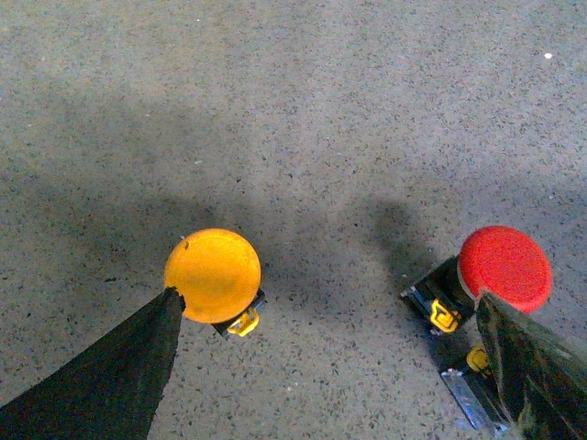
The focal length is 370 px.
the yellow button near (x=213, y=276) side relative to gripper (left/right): left
